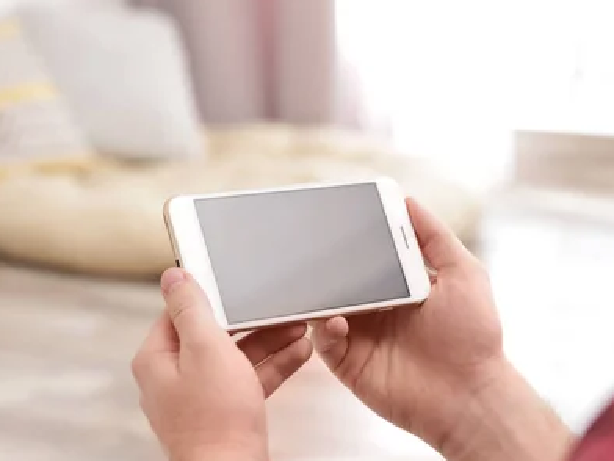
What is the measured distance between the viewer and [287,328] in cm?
106

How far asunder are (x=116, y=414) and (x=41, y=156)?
0.99 m

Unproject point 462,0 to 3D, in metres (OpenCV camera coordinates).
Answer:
(0.46, -0.68, 3.35)

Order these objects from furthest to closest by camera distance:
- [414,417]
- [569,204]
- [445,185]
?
[569,204]
[445,185]
[414,417]

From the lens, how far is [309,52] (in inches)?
135

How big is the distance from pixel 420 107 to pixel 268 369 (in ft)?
8.36

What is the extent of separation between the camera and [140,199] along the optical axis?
8.10 feet

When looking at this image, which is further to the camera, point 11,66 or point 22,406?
point 11,66

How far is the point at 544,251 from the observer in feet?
9.22

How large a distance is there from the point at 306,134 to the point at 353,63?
429mm

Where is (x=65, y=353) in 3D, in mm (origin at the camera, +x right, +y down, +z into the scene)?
(-445, 226, 2111)

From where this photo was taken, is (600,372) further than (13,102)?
No

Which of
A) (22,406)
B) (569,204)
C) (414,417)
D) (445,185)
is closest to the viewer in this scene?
(414,417)

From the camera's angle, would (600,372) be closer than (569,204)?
Yes

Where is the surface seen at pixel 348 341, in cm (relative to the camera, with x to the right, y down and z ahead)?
(4, 11, 109)

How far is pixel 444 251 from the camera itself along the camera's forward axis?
110 cm

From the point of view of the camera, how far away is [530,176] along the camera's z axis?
11.5 ft

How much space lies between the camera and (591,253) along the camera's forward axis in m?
2.82

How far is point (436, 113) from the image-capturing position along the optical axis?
11.4ft

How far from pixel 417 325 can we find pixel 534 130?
2513 millimetres

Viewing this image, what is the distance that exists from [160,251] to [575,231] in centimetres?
120

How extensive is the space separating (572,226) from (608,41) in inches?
29.7

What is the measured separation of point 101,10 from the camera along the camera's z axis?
3163 millimetres
